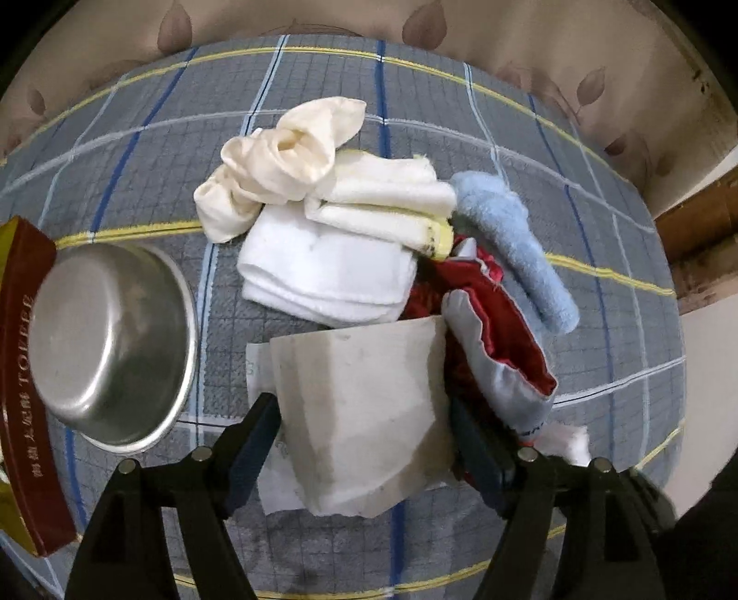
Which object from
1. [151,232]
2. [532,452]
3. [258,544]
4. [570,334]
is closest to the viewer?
[532,452]

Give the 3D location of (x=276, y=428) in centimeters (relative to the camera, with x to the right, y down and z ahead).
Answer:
(-3.5, 4.4, 10.4)

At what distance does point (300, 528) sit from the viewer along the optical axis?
11.1cm

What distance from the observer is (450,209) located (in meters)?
0.114

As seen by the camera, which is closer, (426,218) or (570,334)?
(426,218)

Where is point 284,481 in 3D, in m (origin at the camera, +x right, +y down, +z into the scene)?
(-0.037, 0.075, 0.112)

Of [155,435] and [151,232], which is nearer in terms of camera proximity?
[155,435]

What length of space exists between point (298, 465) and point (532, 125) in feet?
1.279

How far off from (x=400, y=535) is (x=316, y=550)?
0.045m

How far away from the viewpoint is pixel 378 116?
18.4 centimetres

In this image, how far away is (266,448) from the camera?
9.3 centimetres

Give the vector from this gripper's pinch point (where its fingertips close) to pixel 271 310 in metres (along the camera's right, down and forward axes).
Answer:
(-0.046, -0.038, 0.006)

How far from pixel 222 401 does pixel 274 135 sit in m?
0.119

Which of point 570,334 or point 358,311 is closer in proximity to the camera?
point 358,311

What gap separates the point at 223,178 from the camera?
11.0cm

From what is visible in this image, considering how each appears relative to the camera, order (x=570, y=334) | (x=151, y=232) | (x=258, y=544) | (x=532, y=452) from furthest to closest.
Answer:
(x=570, y=334) > (x=151, y=232) > (x=258, y=544) > (x=532, y=452)

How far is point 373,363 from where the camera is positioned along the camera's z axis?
9.8cm

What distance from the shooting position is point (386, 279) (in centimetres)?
11.9

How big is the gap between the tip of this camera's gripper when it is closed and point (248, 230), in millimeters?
105

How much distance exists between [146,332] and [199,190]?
2.74 inches

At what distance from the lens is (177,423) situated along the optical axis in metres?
0.114

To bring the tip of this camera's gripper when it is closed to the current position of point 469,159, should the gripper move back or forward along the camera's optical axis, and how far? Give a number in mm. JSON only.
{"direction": "forward", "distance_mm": 61}

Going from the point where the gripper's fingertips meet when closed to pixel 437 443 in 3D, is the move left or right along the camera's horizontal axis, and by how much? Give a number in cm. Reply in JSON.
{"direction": "right", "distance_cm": 3.0}

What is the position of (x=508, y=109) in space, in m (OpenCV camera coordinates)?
(0.165, -0.239, 0.226)

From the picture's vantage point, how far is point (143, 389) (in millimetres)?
98

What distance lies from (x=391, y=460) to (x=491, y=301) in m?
0.070
